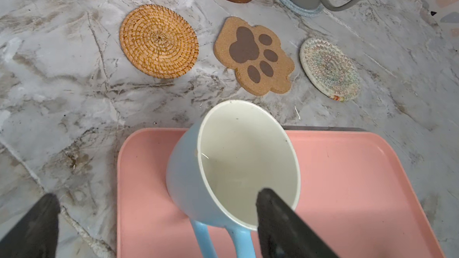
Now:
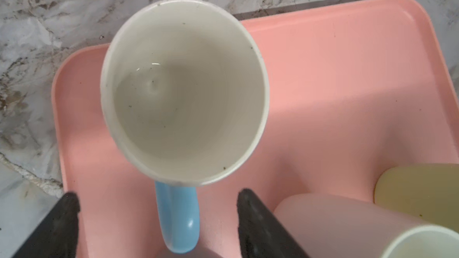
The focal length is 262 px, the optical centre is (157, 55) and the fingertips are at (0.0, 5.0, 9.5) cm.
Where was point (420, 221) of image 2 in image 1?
out of view
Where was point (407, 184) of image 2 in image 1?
out of view
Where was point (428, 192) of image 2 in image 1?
out of view
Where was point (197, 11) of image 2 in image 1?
[250, 111]
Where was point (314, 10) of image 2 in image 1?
[312, 132]
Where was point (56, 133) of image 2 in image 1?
[116, 196]
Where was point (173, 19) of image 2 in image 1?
[232, 114]
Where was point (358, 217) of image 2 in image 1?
out of view
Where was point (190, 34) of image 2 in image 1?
[239, 128]
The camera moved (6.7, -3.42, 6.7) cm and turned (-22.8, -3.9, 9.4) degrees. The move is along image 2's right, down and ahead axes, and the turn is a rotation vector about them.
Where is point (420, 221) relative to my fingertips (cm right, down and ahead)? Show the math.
In image 1: out of view, so can't triangulate
Estimated depth: about 14.1 cm
Right of the camera: about 14.2 cm
Down from the camera: about 8.3 cm
Offset = (right, down, depth) - fingertips = (14.2, 8.3, 14.1) - (0.0, 5.0, 9.5) = (14.2, 3.3, 4.6) cm
Is that point where the fingertips would close? no
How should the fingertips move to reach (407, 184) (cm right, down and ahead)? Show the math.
In image 1: out of view, so can't triangulate
Estimated depth: about 22.0 cm
Right of the camera: about 21.1 cm
Down from the camera: about 10.1 cm
Offset = (right, down, depth) - fingertips = (21.1, 10.1, 22.0) - (0.0, 5.0, 9.5) = (21.1, 5.1, 12.5) cm
Is that point where the fingertips would close? no
